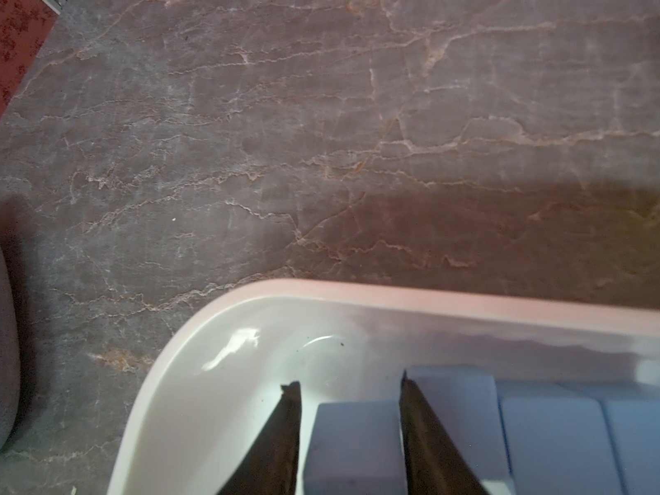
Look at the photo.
How much distance lies between the blue block at (354,442) and the white tray at (342,296), point to point in cm? Use a full sentence.
Answer: distance from the blue block at (354,442) to the white tray at (342,296) is roughly 3.9 centimetres
How far from the camera would you say the blue block at (354,442) is in cm? Use a full sentence.
Answer: Looking through the camera, the blue block at (354,442) is about 7.9 centimetres away.
Tell me how far it is between the spot at pixel (543,268) and the spot at pixel (331,194). (in cm) Use a full sentence.
Answer: The spot at pixel (331,194) lies at a distance from the spot at pixel (543,268) of about 11.3 centimetres.
How much depth separates the white tray at (342,296) from the spot at pixel (59,103) in cm? Use a full sentence.
Answer: Along the optical axis, the spot at pixel (59,103) lies beyond the white tray at (342,296) by 17.7 centimetres.
What's the as-the-crow-flies distance from the spot at pixel (219,301) to the spot at pixel (601,436) in cm? Use a full sentence.
Answer: A straight line from the spot at pixel (219,301) to the spot at pixel (601,436) would be 12.6 centimetres long.
In this picture, how far from the camera is the spot at pixel (406,392) in cm? Use a full sentence.
Answer: The camera sees the spot at pixel (406,392) at a depth of 8.7 centimetres.
Where along the depth axis is the spot at pixel (331,194), counting from the camera in cm? Use a full sentence.
Answer: The spot at pixel (331,194) lies at roughly 16.4 centimetres from the camera.
